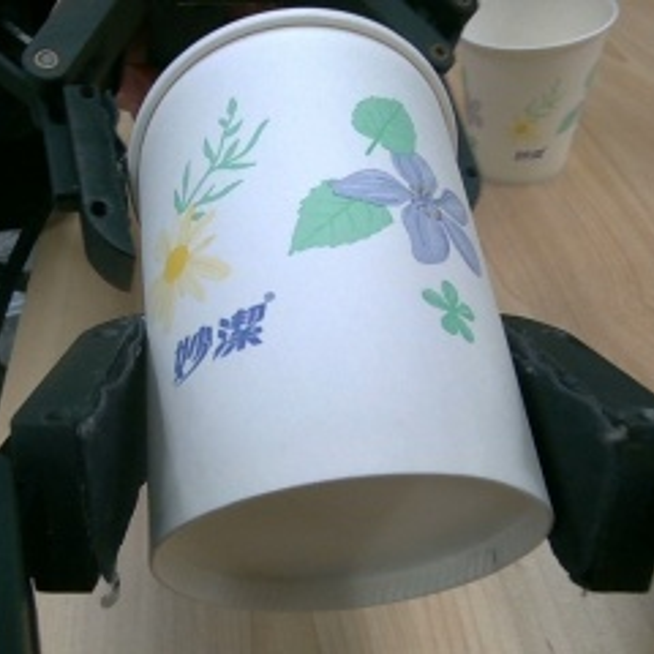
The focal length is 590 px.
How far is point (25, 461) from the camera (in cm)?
6.5
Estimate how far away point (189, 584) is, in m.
0.080
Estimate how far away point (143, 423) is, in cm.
8.4
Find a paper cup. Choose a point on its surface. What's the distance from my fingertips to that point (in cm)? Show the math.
Where the fingertips would meet: pixel (318, 361), depth ~ 11.2 cm
Paper cup: pixel (347, 489), depth ~ 6.4 cm
Forward = object depth - fingertip depth = 6.4 - 11.2 = -4.8 cm
Right of the fingertips ~ -0.1 cm
Down from the fingertips ~ 1.1 cm
Straight-line distance = sqrt(forward**2 + right**2 + down**2) = sqrt((-4.8)**2 + (-0.1)**2 + 1.1**2) = 4.9 cm
